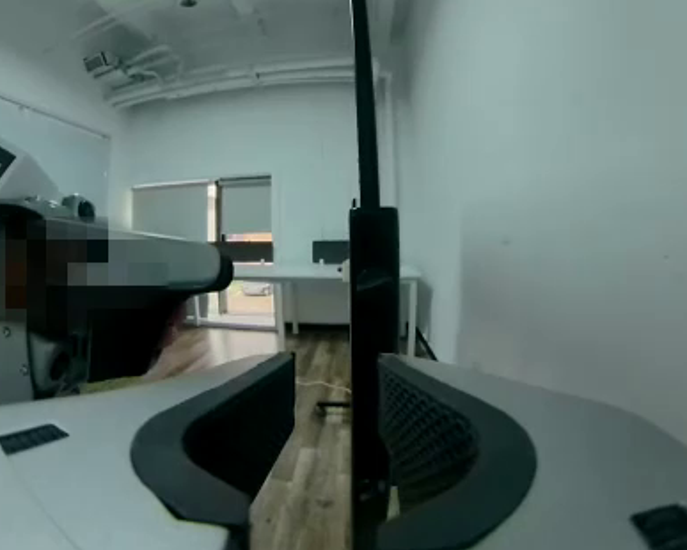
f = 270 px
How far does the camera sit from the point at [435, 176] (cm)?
193.6cm.
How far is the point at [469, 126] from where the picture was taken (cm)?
128.7cm.
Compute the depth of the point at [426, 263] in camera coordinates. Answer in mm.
2332mm.
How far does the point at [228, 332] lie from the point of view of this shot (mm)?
2817mm.
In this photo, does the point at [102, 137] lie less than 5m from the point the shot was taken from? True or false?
True.
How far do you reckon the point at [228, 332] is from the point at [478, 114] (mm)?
2963mm.
